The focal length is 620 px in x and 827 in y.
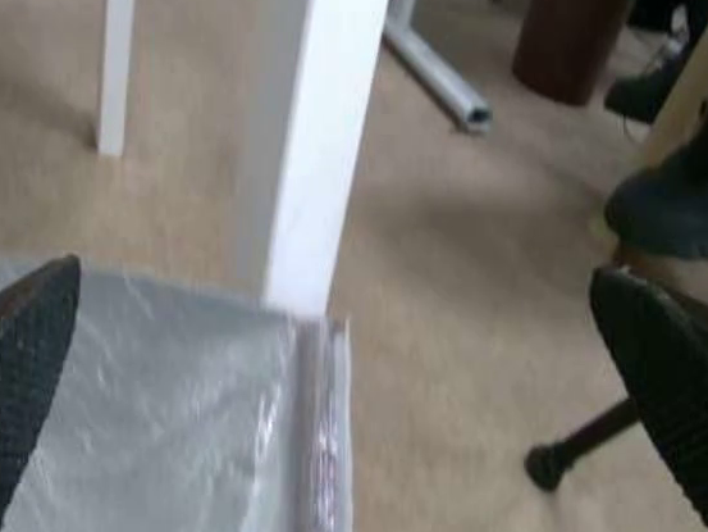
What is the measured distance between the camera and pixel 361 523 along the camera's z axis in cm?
46.3

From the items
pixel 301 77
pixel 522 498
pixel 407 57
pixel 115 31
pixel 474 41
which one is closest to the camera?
pixel 301 77

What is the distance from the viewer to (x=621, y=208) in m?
0.793

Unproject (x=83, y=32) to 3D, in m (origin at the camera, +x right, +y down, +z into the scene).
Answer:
(-0.428, -0.277, 0.935)

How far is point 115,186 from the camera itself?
673 millimetres

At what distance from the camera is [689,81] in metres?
0.842

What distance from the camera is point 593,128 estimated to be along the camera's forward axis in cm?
128.2

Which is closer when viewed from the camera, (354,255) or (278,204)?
(278,204)

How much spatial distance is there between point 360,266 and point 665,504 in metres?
0.330

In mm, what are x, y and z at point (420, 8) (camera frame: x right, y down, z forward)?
(160, -477, 1555)

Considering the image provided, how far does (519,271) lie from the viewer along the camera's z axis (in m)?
0.795

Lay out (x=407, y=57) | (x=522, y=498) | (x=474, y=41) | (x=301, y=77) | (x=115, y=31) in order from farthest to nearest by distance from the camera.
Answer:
(x=474, y=41) → (x=407, y=57) → (x=115, y=31) → (x=522, y=498) → (x=301, y=77)

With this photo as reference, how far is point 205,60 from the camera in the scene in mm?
993

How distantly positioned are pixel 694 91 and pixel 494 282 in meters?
0.326

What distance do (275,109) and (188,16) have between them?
3.330 feet

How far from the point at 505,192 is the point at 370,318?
383 millimetres

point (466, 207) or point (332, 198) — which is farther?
point (466, 207)

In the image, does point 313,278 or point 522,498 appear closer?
point 313,278

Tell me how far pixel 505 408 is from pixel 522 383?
43 millimetres

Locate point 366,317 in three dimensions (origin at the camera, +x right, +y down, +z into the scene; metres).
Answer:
(0.011, 0.039, 0.640)

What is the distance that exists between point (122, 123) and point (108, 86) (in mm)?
44

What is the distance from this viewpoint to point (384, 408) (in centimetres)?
55.2

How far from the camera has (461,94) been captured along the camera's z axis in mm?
1093
